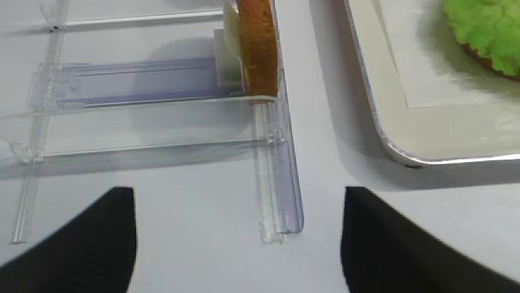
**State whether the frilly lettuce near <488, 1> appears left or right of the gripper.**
right

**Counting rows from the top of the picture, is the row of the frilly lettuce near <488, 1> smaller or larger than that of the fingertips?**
smaller

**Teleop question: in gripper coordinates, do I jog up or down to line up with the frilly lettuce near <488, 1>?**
up

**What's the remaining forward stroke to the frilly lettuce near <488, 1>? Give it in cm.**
20.8cm

